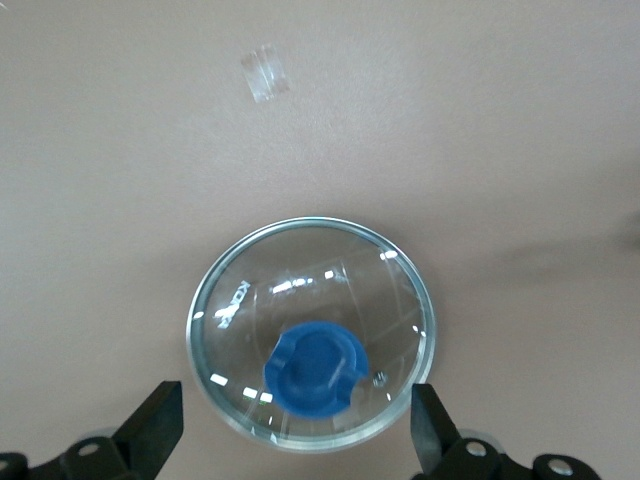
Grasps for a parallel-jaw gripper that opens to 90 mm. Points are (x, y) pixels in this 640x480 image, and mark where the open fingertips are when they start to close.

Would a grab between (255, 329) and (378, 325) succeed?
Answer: Yes

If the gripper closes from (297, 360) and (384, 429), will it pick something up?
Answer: No

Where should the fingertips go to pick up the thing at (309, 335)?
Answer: [[252, 355], [379, 349]]

